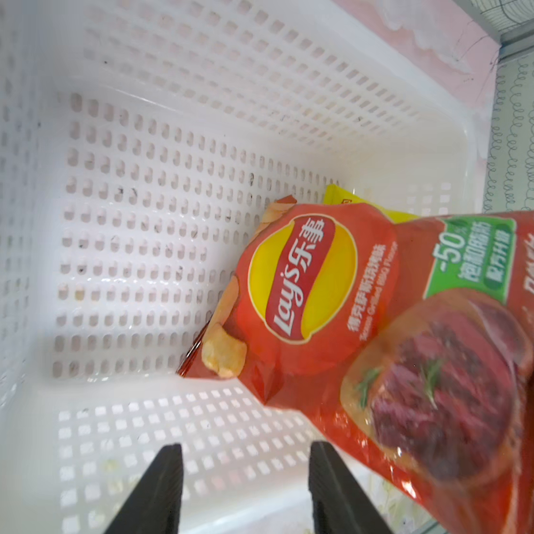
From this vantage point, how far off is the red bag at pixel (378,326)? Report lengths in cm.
16.0

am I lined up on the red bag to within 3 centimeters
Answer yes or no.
No.

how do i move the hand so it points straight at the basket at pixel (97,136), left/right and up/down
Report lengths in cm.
9.7 to the left / 7.1 up

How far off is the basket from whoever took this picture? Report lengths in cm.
20.9

